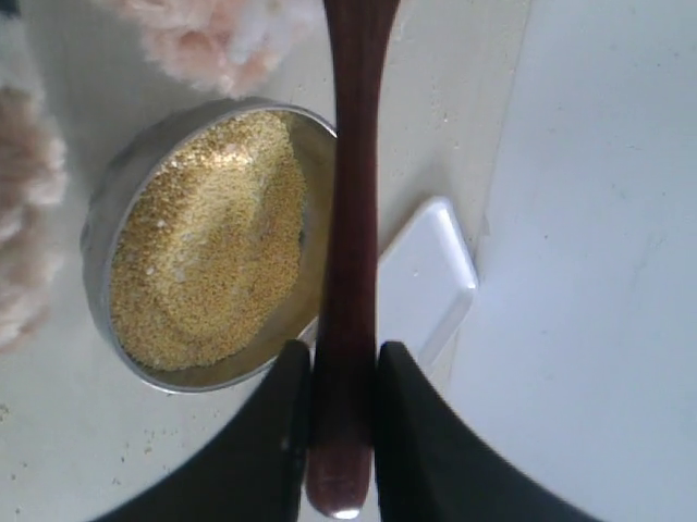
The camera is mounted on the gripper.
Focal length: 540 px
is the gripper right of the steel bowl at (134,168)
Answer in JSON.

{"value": true}

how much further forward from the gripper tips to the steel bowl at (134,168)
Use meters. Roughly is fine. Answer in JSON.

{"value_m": 0.09}

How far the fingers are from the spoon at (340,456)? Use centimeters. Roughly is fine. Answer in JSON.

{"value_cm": 2}

